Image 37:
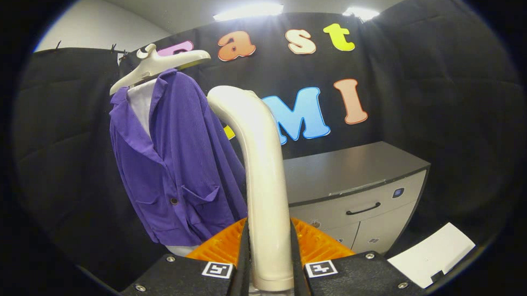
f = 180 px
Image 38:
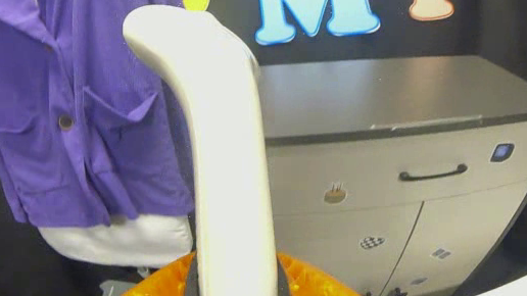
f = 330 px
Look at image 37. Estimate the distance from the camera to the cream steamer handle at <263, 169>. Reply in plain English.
Roughly 128 mm from the viewpoint.
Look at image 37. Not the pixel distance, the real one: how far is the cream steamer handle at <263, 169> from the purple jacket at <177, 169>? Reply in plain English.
That's roughly 360 mm.
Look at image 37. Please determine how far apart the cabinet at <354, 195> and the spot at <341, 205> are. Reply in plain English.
Just about 47 mm.
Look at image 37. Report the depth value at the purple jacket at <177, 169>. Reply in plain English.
410 mm.
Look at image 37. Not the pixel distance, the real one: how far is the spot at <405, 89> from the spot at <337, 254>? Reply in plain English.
Roughly 1063 mm.
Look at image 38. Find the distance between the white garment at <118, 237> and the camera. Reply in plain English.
Approximately 529 mm.
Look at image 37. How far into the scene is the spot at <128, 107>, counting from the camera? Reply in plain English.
It's 398 mm away.
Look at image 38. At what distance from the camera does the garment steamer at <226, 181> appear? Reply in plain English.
Roughly 124 mm.
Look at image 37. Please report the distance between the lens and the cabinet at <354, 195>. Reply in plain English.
Looks like 407 mm.
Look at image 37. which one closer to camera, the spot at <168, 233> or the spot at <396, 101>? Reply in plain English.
Should be the spot at <168, 233>.
